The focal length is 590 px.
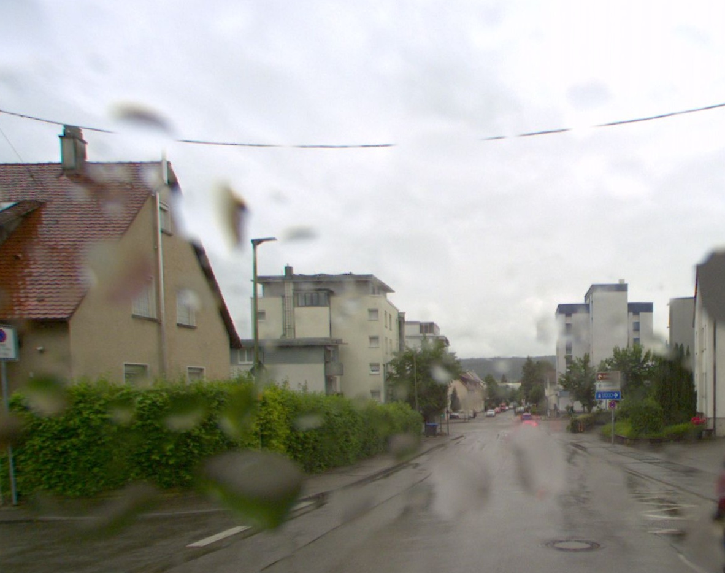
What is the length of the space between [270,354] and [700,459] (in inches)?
1696

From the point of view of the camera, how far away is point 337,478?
16.7 m

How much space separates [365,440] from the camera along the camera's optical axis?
24.1 meters

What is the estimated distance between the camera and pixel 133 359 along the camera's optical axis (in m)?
18.6

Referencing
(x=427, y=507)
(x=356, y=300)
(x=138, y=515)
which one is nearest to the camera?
(x=427, y=507)

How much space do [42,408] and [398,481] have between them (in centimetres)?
808

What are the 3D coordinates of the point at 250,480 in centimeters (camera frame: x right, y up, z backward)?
(-279, -482, -1544)

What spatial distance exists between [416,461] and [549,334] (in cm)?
1307

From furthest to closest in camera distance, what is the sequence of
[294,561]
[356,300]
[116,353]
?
[356,300]
[116,353]
[294,561]

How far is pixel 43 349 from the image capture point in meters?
16.4

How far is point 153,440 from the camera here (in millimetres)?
12909

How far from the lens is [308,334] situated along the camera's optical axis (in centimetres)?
6132

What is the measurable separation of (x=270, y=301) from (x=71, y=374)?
48.3m

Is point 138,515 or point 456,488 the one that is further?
point 456,488

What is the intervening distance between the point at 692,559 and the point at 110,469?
11090 millimetres

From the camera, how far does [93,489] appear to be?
41.2 feet

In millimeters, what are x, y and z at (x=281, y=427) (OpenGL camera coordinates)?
(-2129, -3784, -16686)

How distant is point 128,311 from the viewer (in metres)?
18.7

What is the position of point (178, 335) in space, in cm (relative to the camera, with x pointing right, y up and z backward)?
(-569, -173, -2119)

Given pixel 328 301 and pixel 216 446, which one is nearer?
pixel 216 446

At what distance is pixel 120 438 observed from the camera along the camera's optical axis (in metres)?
12.8

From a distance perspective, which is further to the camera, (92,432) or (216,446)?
(216,446)

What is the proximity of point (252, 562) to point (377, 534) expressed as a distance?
1.89m
